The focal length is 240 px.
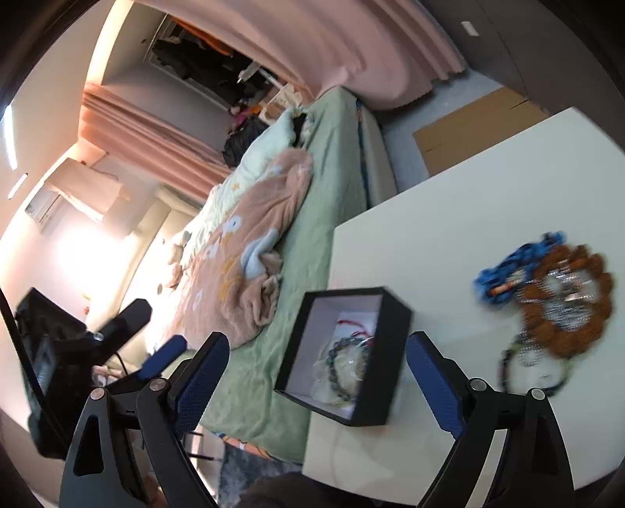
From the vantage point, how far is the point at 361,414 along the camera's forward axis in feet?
0.501

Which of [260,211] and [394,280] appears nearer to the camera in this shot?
[394,280]

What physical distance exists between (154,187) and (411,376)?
2707mm

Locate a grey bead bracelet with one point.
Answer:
[348,364]

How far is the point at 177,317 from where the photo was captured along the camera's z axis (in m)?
0.958

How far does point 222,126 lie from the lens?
197.4 centimetres

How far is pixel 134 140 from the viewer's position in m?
1.474

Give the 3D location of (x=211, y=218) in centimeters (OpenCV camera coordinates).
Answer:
(-53.6, -26.1, 113.4)

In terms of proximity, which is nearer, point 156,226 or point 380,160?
point 380,160

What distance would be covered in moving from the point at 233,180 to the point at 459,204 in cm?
101.4

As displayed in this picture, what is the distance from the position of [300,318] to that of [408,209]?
0.613 feet

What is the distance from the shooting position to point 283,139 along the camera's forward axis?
2.539ft

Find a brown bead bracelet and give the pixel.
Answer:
(566, 305)

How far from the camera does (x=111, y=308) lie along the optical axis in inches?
56.48

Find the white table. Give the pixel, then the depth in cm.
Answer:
(430, 235), 24.0 cm

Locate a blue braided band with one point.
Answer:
(516, 262)

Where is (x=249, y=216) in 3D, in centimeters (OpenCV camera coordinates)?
(-16.4, -13.0, 56.8)

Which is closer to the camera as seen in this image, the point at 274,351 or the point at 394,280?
the point at 394,280

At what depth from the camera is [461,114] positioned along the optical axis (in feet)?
2.809

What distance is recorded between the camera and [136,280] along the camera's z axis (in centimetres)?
163.5

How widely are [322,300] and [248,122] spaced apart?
1.888m
